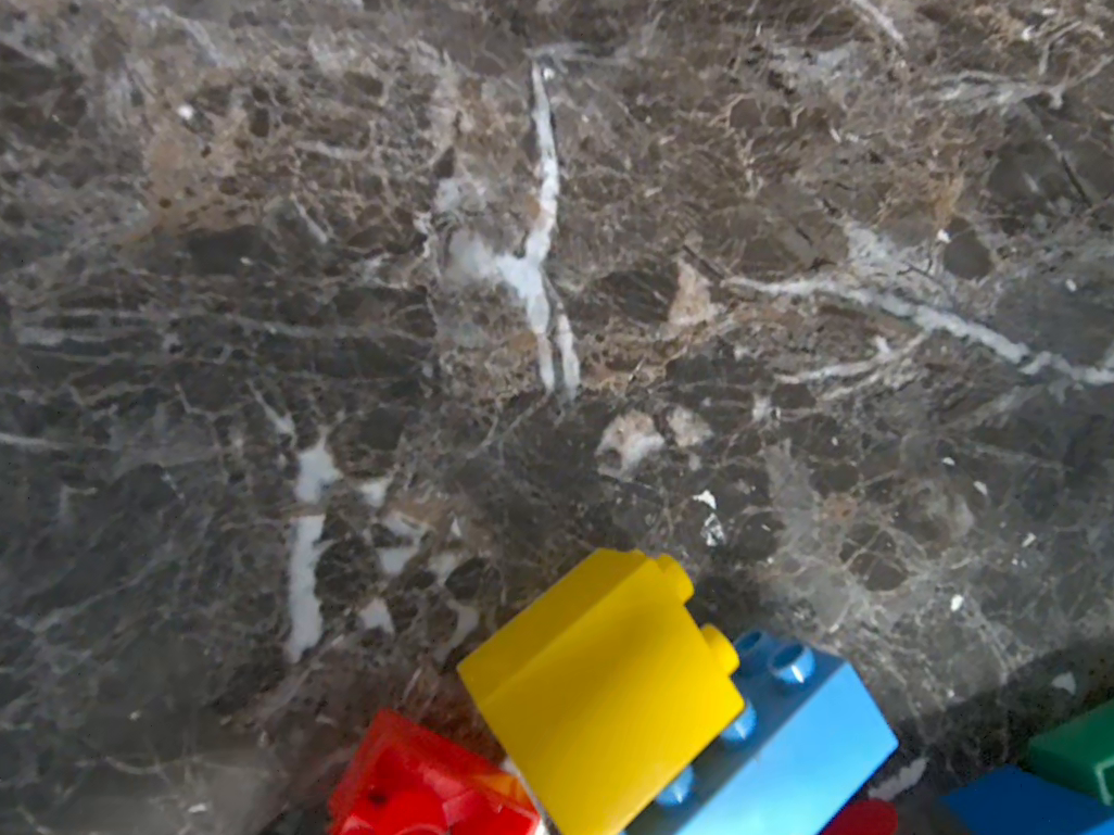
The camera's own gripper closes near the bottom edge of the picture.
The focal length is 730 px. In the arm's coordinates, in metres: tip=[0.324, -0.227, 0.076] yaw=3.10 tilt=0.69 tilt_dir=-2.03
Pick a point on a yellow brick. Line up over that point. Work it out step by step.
Yellow brick: at (602, 686)
Where the gripper would land: (547, 768)
Offset right in the picture ≈ 0.009 m
Offset up in the picture ≈ 0.012 m
Picture right, in the arm's axes = (cos(yaw), sin(yaw)) = (cos(3.10), sin(3.10)) = (-0.999, 0.042)
Picture up, in the arm's axes = (-sin(yaw), cos(yaw)) = (-0.042, -0.999)
Move = offset right × picture right + offset up × picture up = 0.009 × (-0.999, 0.042) + 0.012 × (-0.042, -0.999) = (-0.009, -0.012) m
New position = tip + move = (0.324, -0.227) + (-0.009, -0.012) = (0.315, -0.239) m
Length of the move = √((-0.009)² + (-0.012)²) = 0.015 m
Lined up before moving (within 0.02 m)? 0.015 < 0.02, so yes
